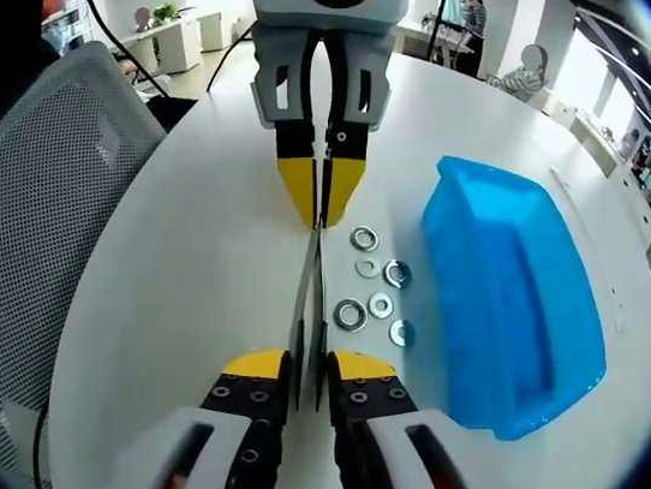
From the viewpoint of this photo, the point at (276, 236) is 164 mm away.
The direct distance between the point at (162, 213) and the point at (281, 57) works out to 139 mm.
Measured from the camera, the point at (281, 57) is 112 mm away.
The depth of the point at (162, 213) is 164 mm.
The distance from the camera to the point at (262, 100) is 121 mm.
